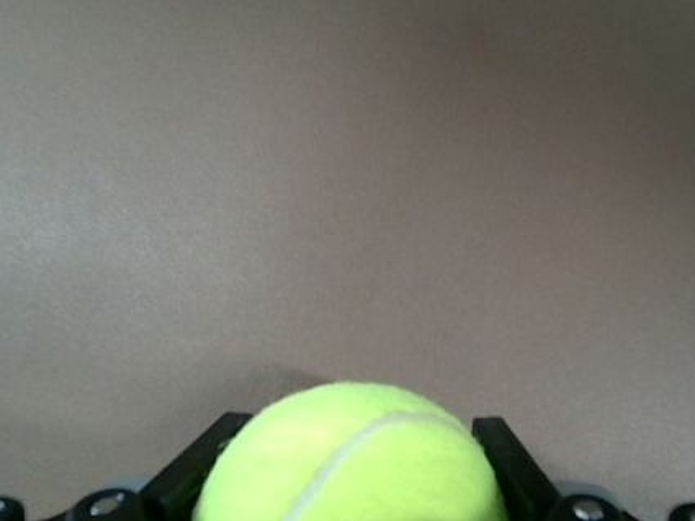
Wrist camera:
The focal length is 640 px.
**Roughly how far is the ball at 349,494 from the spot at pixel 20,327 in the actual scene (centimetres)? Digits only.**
11.3

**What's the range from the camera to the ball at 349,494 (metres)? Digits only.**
0.111

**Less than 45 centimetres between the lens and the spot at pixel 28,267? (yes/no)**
yes

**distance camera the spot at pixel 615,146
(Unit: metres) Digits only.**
0.190

